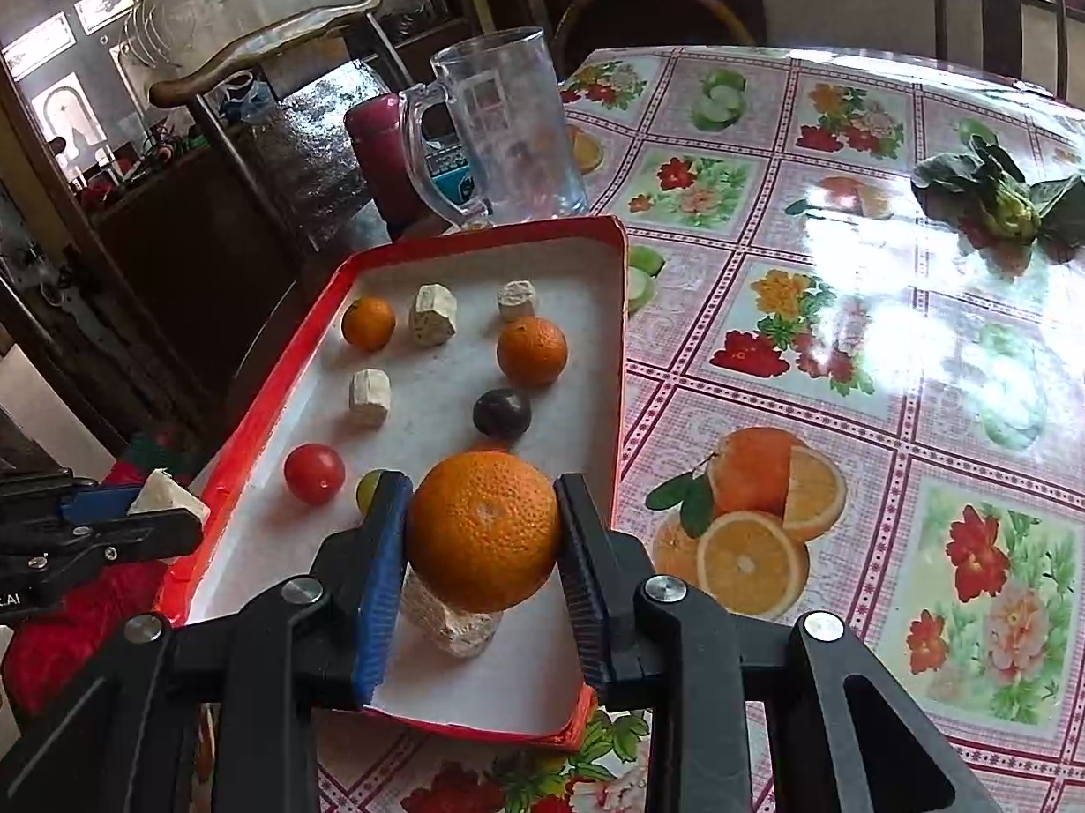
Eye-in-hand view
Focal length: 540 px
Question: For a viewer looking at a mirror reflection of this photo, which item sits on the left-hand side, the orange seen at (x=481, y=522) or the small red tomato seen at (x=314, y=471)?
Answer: The orange.

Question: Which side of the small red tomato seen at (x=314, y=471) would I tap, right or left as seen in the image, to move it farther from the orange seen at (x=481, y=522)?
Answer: Right.

